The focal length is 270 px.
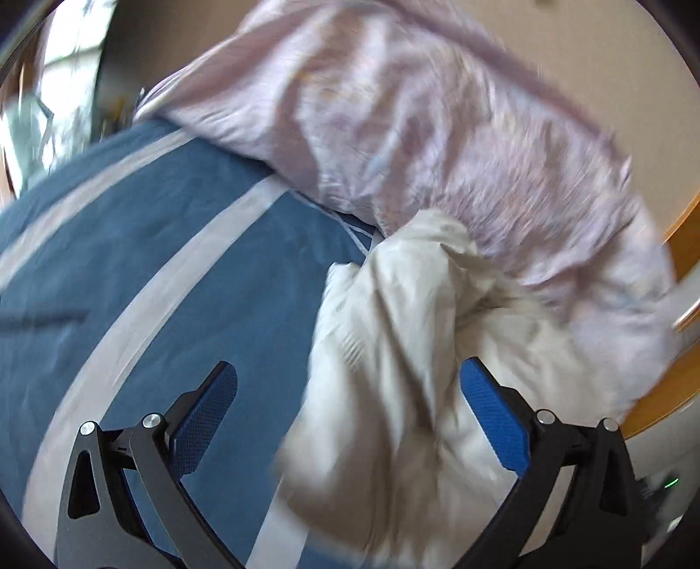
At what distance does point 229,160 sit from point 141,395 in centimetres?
23.5

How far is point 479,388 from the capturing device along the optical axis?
3.56 inches

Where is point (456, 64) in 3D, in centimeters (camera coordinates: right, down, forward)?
(11.4, -23.3, 19.8)

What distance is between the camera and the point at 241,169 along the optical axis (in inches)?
9.58

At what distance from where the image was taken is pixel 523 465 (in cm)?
5.0

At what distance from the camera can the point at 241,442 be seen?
0.398 ft

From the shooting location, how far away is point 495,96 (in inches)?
8.04

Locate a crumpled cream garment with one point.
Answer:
(406, 349)

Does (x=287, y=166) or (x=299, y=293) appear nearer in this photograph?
(x=299, y=293)

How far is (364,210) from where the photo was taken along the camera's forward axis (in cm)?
25.6

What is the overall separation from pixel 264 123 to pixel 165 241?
143 mm

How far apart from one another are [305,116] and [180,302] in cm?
18.9

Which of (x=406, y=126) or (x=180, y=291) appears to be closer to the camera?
(x=180, y=291)

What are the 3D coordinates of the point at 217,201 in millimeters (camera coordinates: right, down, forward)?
(-114, -71, 206)

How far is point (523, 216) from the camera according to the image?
228 millimetres

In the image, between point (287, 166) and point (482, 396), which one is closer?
point (482, 396)

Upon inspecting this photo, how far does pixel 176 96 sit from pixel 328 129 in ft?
0.645

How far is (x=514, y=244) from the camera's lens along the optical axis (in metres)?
0.241

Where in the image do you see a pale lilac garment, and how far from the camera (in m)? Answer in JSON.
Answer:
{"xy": [437, 131], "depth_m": 0.213}
